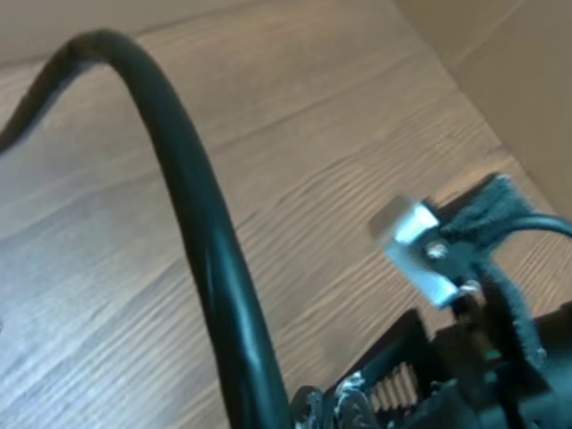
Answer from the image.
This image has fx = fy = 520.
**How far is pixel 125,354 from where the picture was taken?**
~0.479 m

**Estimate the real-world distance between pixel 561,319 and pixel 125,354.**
~0.383 m

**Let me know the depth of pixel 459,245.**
~0.190 m

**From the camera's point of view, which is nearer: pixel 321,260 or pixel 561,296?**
Pixel 321,260

